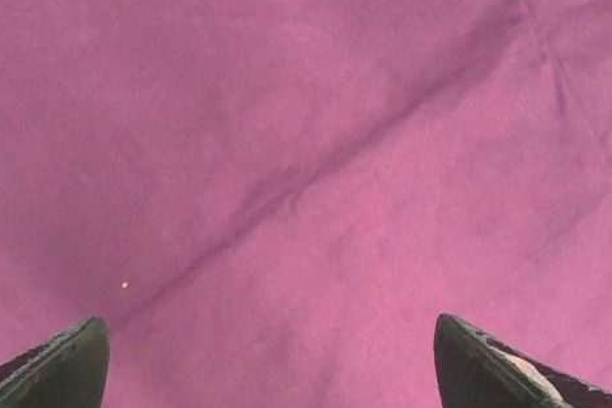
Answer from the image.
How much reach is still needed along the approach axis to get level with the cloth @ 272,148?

Roughly 14.3 cm

